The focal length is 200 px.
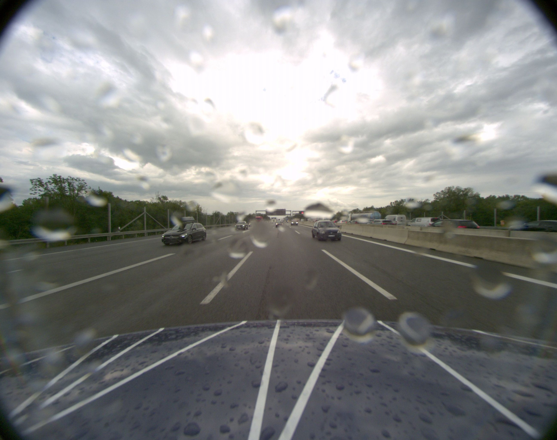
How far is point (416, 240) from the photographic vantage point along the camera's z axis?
395 inches

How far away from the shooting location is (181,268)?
7.15m

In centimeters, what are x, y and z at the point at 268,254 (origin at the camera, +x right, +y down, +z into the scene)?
(-54, 158, 964)

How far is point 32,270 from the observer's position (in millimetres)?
7632

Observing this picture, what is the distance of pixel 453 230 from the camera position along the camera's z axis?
12.9 meters

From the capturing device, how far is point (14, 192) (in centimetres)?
2801

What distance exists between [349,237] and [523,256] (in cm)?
1077

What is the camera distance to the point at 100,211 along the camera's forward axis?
156 feet

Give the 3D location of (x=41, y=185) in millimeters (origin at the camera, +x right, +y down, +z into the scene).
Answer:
(-59209, -9058, 48721)

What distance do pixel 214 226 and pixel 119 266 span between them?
175 feet

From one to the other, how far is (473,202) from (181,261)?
10113 centimetres

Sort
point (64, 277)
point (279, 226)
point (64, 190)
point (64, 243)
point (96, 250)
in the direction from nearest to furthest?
point (64, 277) → point (96, 250) → point (64, 243) → point (279, 226) → point (64, 190)

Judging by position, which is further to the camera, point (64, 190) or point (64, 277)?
point (64, 190)

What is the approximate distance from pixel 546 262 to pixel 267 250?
9.67 meters

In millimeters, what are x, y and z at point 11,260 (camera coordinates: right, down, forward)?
(-13961, 1971, 10202)

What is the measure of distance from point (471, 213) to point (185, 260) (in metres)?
102

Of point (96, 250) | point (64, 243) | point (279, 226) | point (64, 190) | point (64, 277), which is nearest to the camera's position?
point (64, 277)

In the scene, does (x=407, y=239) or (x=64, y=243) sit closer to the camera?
(x=407, y=239)

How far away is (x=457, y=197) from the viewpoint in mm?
75822

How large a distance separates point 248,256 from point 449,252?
8.49 metres

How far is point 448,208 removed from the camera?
236 ft

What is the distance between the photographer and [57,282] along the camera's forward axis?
5.88 metres

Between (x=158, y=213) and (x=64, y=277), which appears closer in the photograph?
(x=64, y=277)
